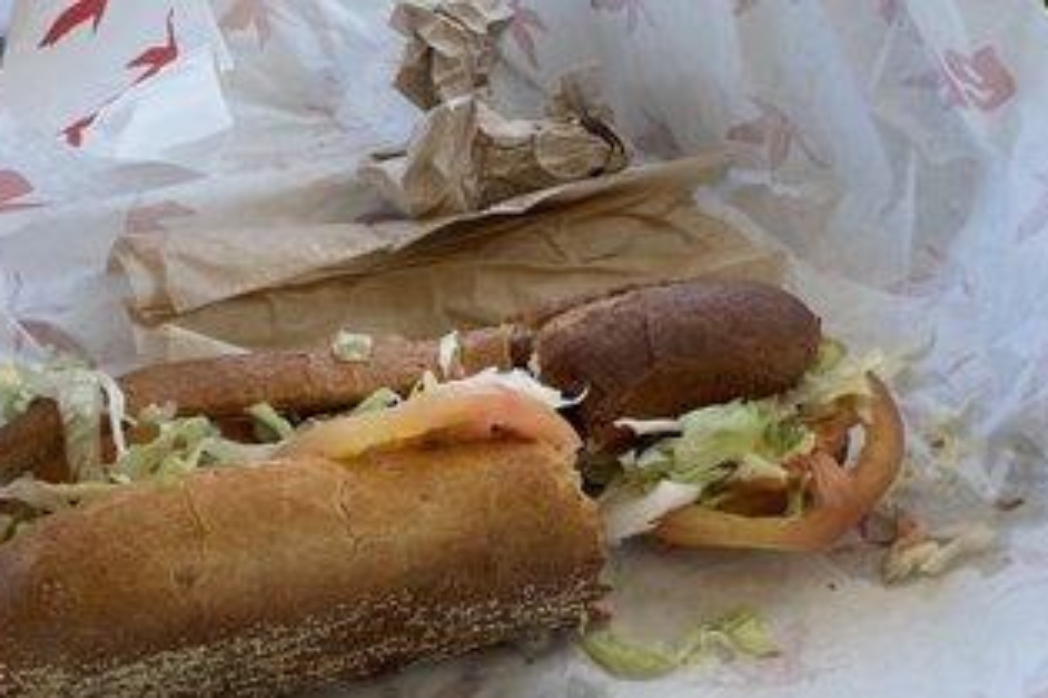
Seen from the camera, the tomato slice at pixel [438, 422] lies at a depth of 56.6 cm.
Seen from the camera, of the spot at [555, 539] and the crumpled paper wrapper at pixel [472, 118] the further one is the crumpled paper wrapper at pixel [472, 118].
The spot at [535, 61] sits 74.7 cm from the camera.
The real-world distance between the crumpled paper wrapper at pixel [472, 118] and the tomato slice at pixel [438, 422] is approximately 12.0 cm.
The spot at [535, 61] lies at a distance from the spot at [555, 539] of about 22.7 cm.
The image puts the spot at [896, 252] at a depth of 66.6 cm.
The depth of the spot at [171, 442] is 56.3 cm.
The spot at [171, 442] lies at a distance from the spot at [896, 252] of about 21.6 cm.
